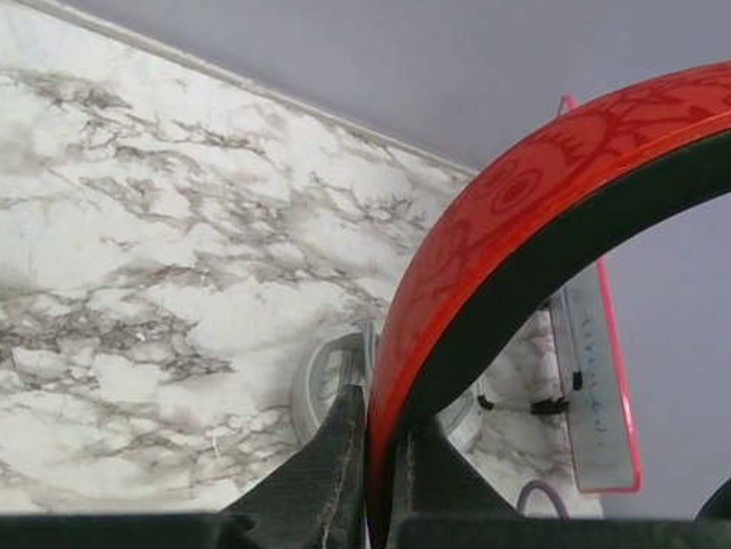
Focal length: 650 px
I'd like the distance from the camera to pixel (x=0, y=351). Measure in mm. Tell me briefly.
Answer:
The range from the camera to pixel (x=0, y=351) is 527 millimeters.
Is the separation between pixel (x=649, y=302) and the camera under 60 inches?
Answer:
yes
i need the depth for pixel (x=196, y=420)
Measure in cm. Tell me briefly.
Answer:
The range from the camera to pixel (x=196, y=420) is 59.5 centimeters.
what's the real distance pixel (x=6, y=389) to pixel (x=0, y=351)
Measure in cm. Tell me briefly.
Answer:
The estimated distance from pixel (x=0, y=351) to pixel (x=6, y=389) is 3.0 centimeters.
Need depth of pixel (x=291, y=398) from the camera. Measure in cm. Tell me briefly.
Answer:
Pixel (x=291, y=398) lies at roughly 65.9 centimeters from the camera.
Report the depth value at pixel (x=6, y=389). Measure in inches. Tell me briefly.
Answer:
In camera coordinates, pixel (x=6, y=389) has a depth of 20.5 inches.
